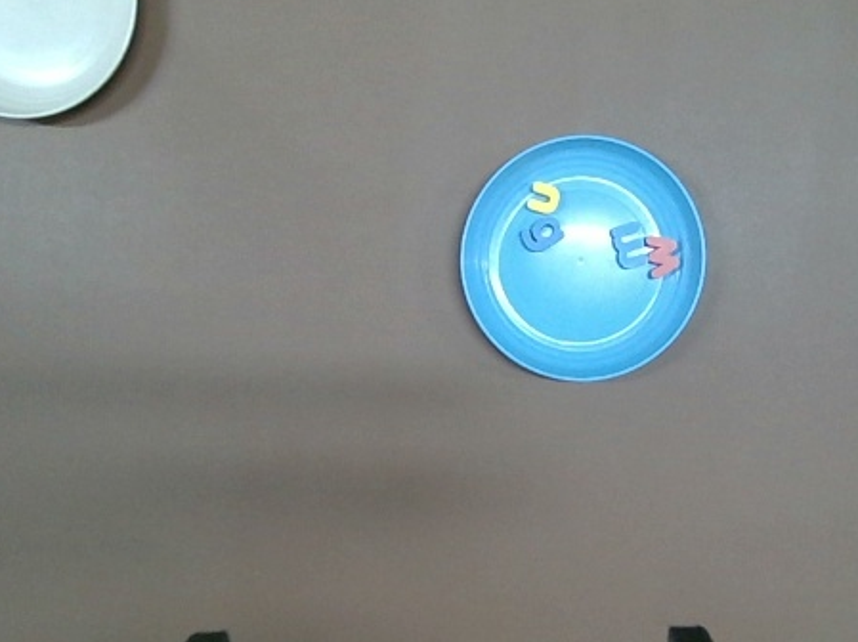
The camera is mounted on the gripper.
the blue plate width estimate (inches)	7.9
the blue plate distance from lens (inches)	24.6
